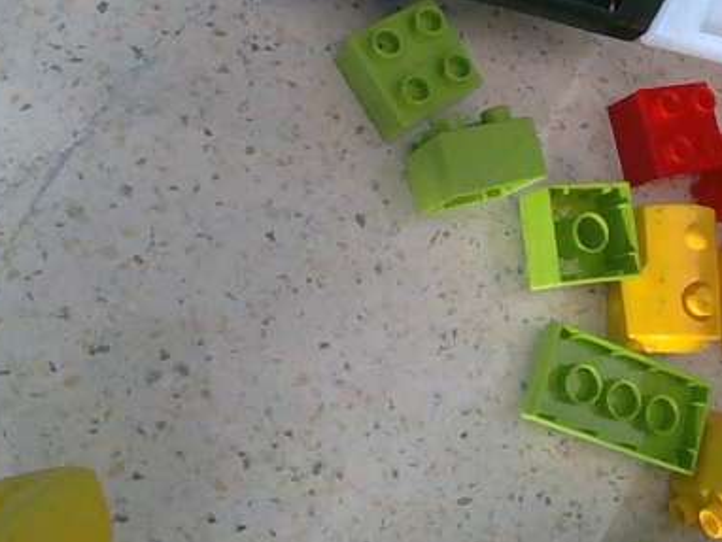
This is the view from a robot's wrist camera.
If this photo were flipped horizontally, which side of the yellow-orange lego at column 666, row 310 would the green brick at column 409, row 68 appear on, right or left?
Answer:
right
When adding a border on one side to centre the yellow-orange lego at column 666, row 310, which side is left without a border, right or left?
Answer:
left
